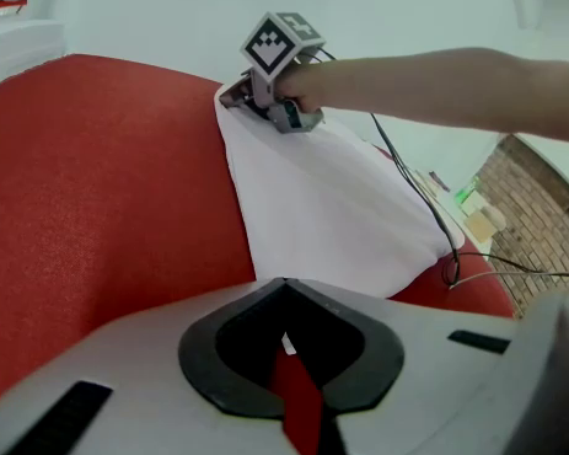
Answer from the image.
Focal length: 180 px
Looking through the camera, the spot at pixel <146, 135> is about 15 centimeters away.
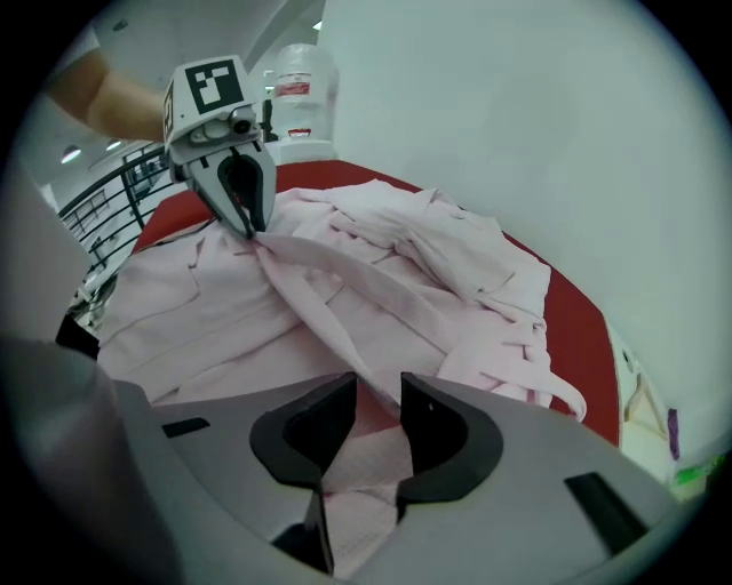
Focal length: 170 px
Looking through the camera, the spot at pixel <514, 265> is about 24 centimeters away.
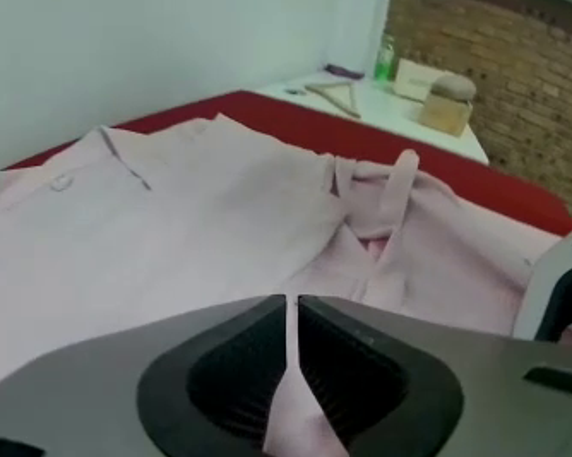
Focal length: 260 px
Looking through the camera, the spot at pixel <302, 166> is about 30 centimeters away.
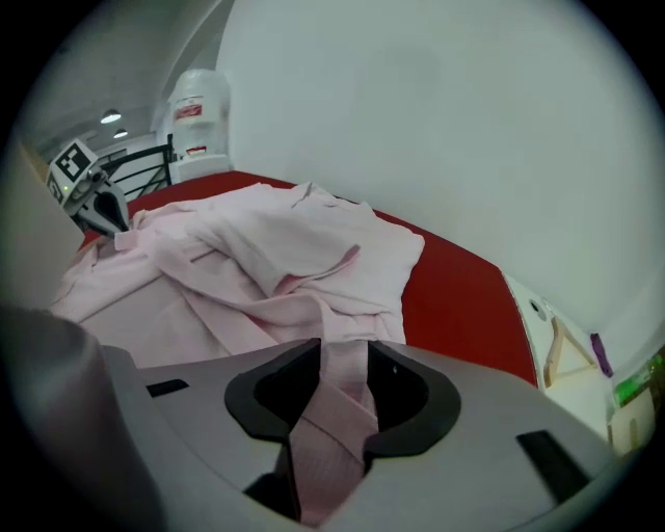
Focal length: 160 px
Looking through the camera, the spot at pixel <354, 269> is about 17 centimeters away.
